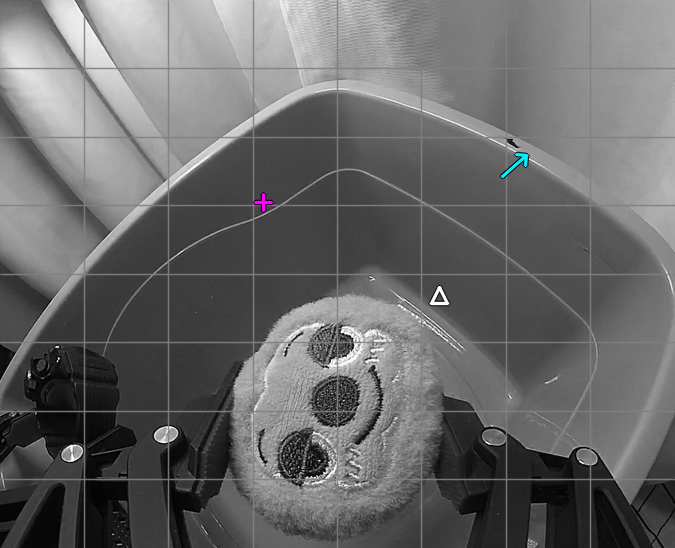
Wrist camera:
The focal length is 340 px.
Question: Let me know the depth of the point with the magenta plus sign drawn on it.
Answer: 220 millimeters

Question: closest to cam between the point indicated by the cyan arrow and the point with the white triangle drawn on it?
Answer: the point indicated by the cyan arrow

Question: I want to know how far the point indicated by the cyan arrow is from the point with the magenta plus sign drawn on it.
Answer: 164 millimeters

